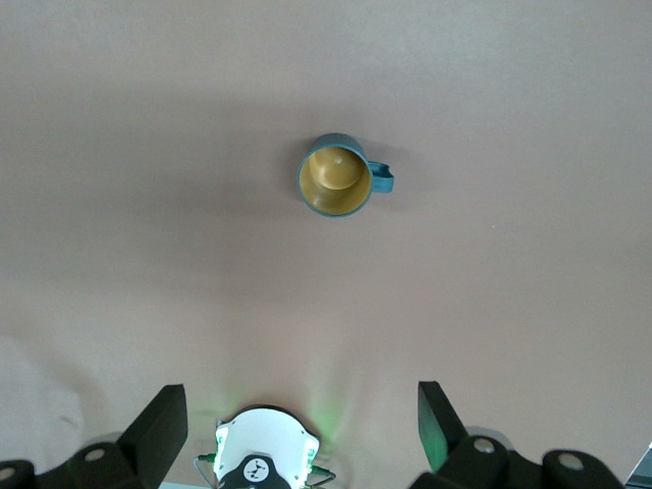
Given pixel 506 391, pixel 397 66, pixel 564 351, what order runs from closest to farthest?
pixel 397 66 → pixel 564 351 → pixel 506 391

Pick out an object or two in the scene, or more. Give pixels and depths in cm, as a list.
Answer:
- cup (334, 175): 50.9 cm

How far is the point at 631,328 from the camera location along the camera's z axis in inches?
23.14

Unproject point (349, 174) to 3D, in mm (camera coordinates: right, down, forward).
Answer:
(27, -91, 506)

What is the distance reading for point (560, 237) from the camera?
1.752 feet

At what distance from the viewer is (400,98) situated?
47.2 centimetres

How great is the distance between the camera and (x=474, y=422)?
0.687 meters

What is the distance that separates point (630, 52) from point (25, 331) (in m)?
0.948

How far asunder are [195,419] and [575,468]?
75.2 centimetres

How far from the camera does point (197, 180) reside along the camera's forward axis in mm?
530

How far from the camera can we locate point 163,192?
1.770 feet

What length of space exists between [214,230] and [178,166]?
99 millimetres

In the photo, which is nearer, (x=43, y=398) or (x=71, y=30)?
(x=71, y=30)

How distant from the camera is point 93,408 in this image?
73.0 centimetres

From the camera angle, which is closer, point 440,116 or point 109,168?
point 440,116

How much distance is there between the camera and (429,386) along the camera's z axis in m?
0.139

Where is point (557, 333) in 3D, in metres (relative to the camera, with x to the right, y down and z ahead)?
(0.351, 0.134, 0.599)

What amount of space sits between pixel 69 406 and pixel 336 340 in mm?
531
